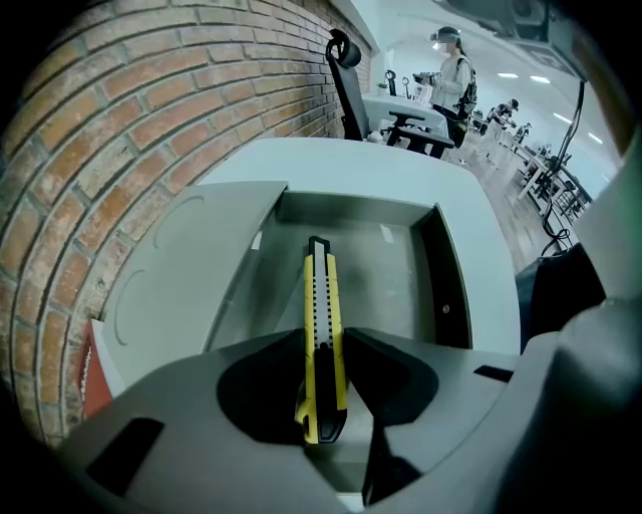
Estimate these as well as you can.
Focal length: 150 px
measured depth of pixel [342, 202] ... 145 millimetres
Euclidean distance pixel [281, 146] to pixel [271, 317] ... 371 millimetres
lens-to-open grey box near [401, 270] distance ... 133 millimetres
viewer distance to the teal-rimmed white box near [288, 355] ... Teal-rimmed white box not found
